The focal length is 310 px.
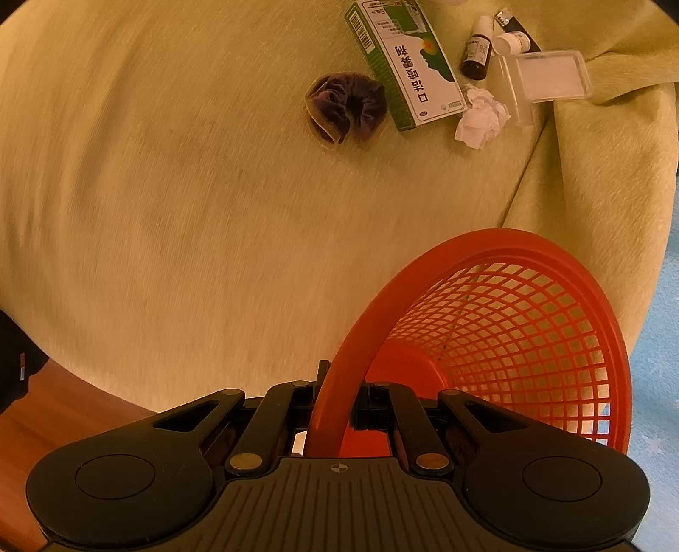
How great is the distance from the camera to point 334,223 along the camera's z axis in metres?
0.281

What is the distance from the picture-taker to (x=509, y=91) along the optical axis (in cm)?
26.2

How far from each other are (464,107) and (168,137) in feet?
0.839

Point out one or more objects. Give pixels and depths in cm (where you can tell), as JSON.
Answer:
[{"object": "dark scrunchie", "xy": [346, 108], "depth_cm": 22.9}, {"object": "red mesh basket", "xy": [509, 322]}]

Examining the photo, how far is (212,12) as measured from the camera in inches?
7.93

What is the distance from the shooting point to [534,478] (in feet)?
0.149

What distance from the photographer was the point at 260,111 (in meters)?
0.241

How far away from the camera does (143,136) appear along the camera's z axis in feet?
0.718

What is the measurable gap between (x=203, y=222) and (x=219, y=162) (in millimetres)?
50

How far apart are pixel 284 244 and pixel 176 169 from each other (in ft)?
0.364

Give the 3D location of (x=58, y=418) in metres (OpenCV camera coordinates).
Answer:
(-0.767, 0.375, 0.645)

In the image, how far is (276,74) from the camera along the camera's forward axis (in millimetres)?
235

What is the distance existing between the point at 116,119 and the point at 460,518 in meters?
0.312

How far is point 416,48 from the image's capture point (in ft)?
0.736

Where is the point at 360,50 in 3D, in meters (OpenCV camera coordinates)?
(0.027, -0.213, 0.246)
